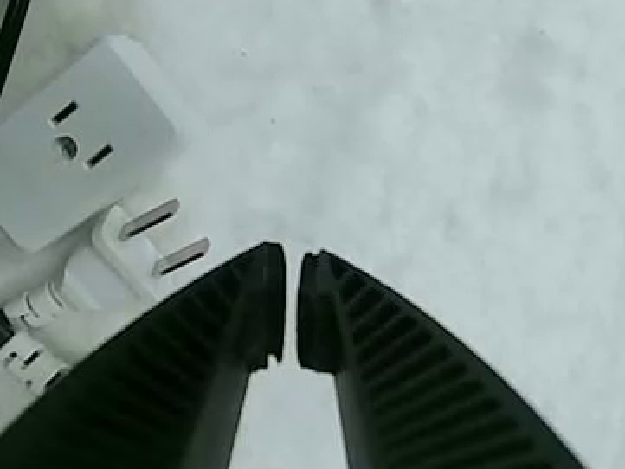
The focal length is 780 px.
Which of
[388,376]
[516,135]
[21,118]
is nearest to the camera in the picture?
[388,376]

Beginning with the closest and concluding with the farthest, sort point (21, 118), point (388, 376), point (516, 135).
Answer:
point (388, 376), point (21, 118), point (516, 135)

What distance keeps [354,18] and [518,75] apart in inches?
1.71

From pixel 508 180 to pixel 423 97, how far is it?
0.030m

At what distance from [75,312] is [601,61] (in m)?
0.146

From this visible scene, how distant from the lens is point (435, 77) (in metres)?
0.191

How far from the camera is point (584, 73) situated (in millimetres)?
191

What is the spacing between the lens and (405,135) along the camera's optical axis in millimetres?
193

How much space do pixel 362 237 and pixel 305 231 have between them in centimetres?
1.5

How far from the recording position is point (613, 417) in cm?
20.4

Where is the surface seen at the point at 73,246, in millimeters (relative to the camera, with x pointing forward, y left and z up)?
(197, 59, -3)

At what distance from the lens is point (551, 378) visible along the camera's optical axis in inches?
7.97

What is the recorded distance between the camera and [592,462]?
0.206m

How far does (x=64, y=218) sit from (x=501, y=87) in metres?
0.109

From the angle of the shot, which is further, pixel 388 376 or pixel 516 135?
pixel 516 135

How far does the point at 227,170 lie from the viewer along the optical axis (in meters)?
0.195

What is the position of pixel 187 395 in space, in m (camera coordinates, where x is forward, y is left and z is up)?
(0.098, 0.015, -0.020)

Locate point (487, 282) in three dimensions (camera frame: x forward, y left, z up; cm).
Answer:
(19.9, -4.4, -1.2)

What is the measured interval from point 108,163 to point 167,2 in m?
0.045

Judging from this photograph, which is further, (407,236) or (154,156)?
(407,236)

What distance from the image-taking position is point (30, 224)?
0.178 m

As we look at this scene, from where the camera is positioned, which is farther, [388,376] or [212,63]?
[212,63]

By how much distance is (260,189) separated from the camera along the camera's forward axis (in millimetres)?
195
